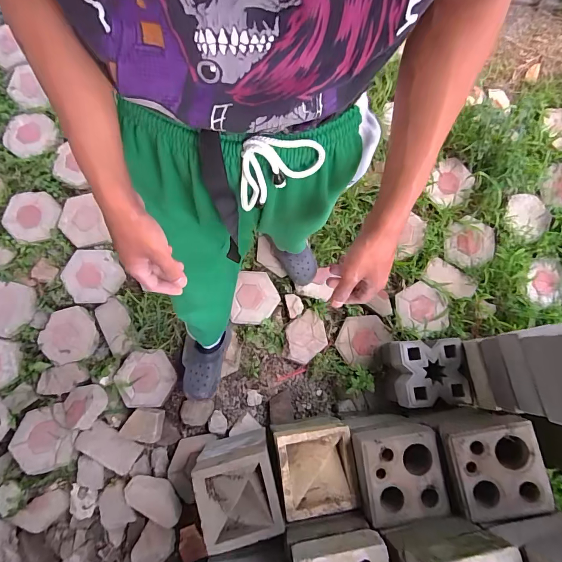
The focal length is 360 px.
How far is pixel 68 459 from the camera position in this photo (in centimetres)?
117.7

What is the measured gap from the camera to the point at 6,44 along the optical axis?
146.6cm

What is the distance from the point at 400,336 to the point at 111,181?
1142mm

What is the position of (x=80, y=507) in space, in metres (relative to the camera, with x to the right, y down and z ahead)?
(-0.637, 0.721, 1.151)

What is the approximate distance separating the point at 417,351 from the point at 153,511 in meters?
0.95

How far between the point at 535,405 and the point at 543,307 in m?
0.62

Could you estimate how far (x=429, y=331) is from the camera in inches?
51.19

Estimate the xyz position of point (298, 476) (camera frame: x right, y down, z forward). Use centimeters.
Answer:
(4.4, 50.4, 92.9)

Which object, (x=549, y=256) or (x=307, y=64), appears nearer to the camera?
(x=307, y=64)

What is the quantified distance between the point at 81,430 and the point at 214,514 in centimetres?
56.6

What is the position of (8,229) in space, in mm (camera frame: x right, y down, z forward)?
(-1025, -194, 1357)

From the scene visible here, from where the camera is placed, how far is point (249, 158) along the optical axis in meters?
0.38

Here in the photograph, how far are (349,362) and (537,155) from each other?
3.417ft

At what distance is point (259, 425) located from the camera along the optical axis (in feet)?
4.05

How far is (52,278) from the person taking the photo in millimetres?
1333

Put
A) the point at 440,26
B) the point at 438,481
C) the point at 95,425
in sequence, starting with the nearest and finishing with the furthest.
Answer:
the point at 440,26, the point at 438,481, the point at 95,425

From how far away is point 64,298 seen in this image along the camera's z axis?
4.371 feet

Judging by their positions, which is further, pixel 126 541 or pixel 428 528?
pixel 126 541

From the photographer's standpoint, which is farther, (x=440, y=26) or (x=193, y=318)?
(x=193, y=318)

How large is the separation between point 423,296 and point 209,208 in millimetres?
1076

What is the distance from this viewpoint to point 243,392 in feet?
4.20

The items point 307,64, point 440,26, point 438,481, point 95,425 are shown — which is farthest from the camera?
point 95,425

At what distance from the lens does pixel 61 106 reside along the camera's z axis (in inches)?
13.59
